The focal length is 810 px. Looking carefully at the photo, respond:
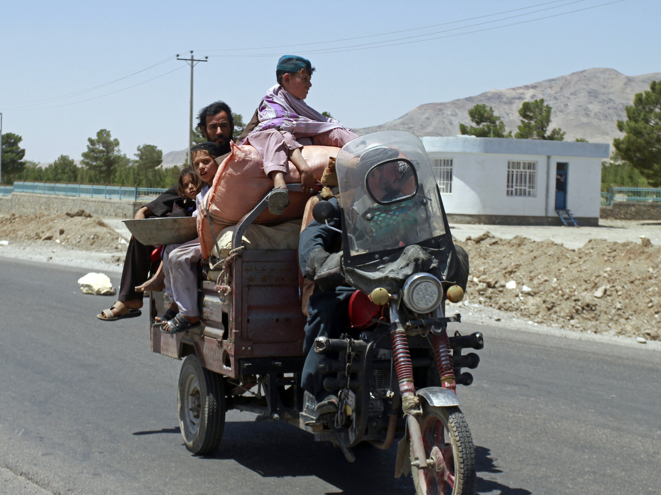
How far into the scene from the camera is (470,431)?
519 cm

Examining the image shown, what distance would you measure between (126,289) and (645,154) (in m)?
38.5

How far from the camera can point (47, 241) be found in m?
26.6

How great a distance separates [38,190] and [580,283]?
47.1 metres

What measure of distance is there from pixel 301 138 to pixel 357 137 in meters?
1.05

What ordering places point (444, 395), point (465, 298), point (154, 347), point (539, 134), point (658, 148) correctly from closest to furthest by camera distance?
point (444, 395)
point (154, 347)
point (465, 298)
point (658, 148)
point (539, 134)

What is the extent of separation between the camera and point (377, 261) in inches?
159

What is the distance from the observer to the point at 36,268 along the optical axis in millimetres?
18272

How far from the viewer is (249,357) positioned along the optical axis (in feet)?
15.0

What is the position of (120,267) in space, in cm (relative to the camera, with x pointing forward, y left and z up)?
(2016, 532, -50)

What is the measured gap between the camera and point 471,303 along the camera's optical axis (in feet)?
43.6

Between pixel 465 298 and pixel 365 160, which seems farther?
pixel 465 298

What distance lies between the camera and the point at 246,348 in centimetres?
456

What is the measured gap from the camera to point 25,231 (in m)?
28.5

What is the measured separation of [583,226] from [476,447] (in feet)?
108

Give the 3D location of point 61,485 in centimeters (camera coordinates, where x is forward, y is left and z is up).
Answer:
(448, 152, -135)

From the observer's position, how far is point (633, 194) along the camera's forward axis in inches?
1685

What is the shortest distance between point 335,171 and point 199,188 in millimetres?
1535

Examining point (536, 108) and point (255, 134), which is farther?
point (536, 108)

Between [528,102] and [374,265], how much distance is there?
62305 mm

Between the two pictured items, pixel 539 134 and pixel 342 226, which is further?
pixel 539 134

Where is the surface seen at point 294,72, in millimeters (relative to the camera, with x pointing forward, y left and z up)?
(5366, 242, 1166)

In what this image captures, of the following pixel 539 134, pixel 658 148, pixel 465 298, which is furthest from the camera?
pixel 539 134
